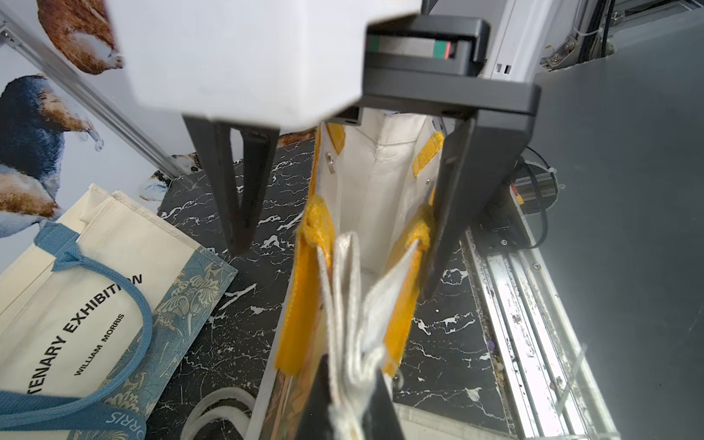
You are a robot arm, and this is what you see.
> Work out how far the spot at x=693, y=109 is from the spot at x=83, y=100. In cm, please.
My estimate is 116.2 cm.
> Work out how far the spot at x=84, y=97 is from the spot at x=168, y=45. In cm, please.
My estimate is 84.4 cm.
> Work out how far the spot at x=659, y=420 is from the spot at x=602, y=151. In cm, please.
My estimate is 35.1 cm.
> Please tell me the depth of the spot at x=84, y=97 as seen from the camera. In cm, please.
Depth: 62.8 cm.
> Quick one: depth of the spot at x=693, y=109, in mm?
About 454 mm from the camera.
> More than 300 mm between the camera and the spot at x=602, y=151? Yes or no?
yes
